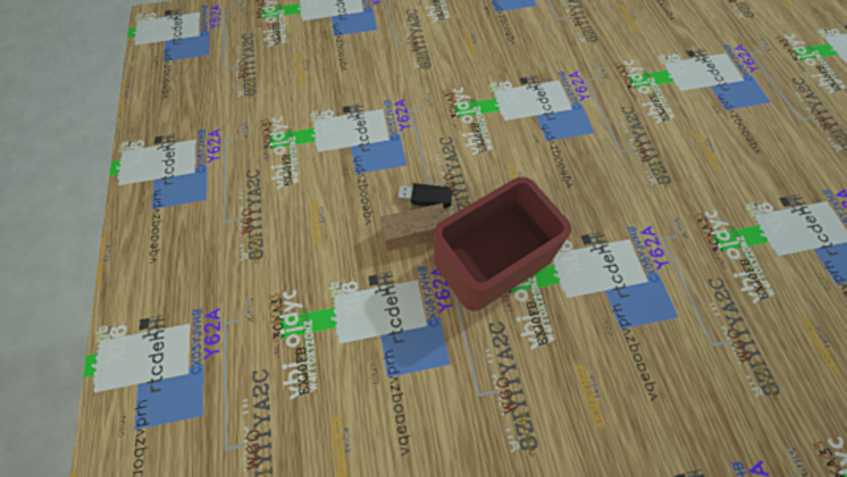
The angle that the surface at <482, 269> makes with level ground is 0°.
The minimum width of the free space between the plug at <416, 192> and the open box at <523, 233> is 0.029 meters.
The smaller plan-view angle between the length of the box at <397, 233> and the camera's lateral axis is 13°.
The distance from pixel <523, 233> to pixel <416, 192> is 0.102 meters.
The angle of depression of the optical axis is 65°.
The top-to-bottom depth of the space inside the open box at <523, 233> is 0.049 meters.
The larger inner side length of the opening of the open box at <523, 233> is 0.082 meters.
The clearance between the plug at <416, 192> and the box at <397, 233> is 0.008 meters.
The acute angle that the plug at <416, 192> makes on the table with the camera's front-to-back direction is 81°.
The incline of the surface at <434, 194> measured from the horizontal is 0°.
